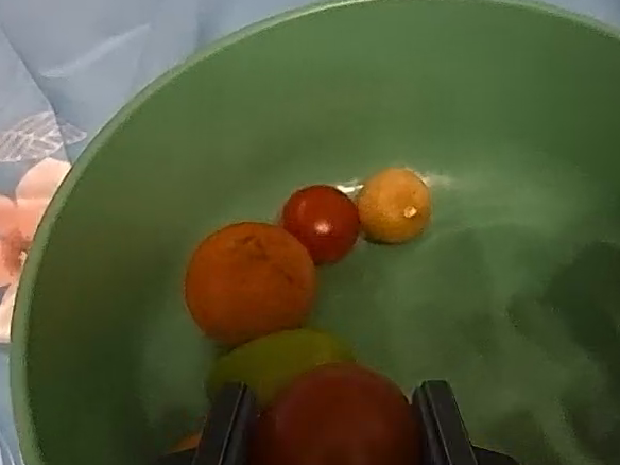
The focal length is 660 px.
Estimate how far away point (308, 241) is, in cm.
22.1
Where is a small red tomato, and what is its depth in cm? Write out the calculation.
Location: (322, 224)
Opposite edges: (296, 190), (351, 251)
Apparent size = sqrt((351 - 296)^2 + (251 - 190)^2) = 82 px
Physical size ≈ 2.8 cm
Distance from the camera = focal length * physical size / apparent size = 660 * 2.8 / 82 = 22.5 cm
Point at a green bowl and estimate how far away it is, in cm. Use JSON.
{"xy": [428, 2], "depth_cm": 20.2}
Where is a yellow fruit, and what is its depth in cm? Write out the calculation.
Location: (393, 204)
Opposite edges: (393, 168), (393, 244)
Apparent size = 244 - 168 = 76 px
Physical size ≈ 2.6 cm
Distance from the camera = focal length * physical size / apparent size = 660 * 2.6 / 76 = 22.6 cm
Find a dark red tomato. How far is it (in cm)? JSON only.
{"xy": [336, 460], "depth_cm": 9.8}
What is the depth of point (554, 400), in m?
0.196
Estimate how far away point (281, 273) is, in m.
0.197
